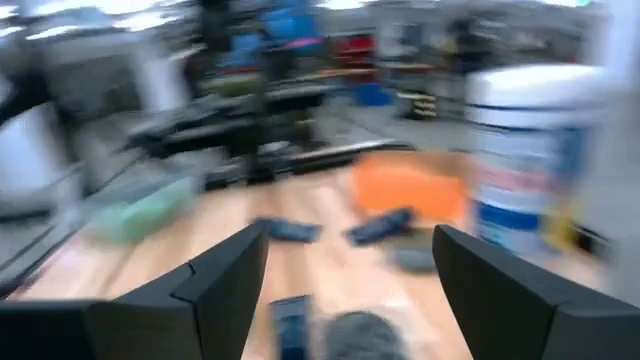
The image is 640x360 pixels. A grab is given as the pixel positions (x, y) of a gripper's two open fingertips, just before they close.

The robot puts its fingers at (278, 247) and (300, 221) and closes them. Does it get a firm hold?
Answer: Yes

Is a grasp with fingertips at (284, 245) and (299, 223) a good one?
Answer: Yes

